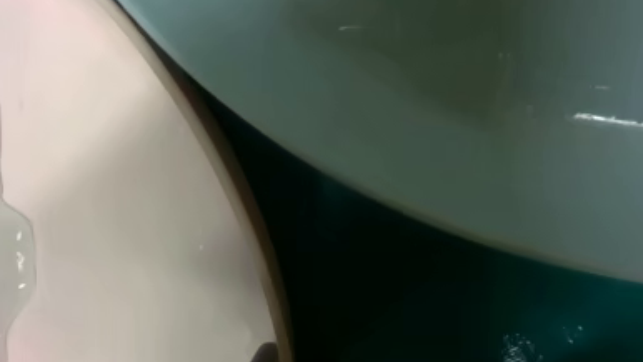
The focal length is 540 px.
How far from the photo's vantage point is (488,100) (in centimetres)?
8.7

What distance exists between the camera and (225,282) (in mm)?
105

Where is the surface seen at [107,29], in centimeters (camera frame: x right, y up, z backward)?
(-4.0, 2.8, -9.9)

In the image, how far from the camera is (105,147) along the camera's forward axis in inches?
4.14

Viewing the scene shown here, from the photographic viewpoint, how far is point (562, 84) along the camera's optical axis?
8.3cm

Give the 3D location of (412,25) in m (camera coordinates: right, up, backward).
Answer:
(0.014, 0.025, -0.086)

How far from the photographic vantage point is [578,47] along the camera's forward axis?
0.265 ft

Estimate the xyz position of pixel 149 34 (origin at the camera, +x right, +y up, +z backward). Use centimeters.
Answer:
(-3.1, 2.6, -9.4)

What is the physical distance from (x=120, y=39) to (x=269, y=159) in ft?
0.116

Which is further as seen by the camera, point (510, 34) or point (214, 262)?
point (214, 262)

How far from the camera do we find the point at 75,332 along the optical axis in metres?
0.119

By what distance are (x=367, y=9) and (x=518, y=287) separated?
5.5cm

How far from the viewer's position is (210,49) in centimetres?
9.5

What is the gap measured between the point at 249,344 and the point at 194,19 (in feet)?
0.205

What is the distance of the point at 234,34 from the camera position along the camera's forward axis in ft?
0.305

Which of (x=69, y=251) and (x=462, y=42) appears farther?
(x=69, y=251)

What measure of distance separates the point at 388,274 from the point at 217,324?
0.036 m

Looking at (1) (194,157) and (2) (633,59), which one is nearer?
(2) (633,59)

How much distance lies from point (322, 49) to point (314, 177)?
0.024m

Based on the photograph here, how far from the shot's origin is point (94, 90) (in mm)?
103

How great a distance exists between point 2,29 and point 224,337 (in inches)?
3.02
